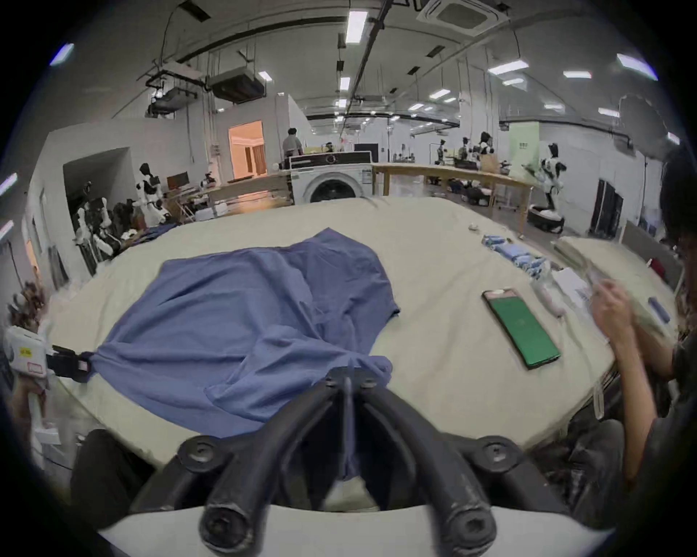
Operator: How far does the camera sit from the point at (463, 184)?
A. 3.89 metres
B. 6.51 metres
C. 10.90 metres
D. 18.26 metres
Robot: A.
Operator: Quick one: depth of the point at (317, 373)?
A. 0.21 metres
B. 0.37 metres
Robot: A.
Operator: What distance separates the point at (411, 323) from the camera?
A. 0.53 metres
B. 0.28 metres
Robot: B.
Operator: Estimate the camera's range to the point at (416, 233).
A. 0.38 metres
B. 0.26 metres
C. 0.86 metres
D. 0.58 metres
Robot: D.
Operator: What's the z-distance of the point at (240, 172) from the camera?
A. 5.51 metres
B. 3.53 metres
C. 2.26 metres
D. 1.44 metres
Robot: A.
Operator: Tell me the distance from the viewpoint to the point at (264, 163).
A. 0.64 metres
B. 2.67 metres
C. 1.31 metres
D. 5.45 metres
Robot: D.
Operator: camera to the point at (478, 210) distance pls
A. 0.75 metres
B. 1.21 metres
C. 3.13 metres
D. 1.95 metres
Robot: C.
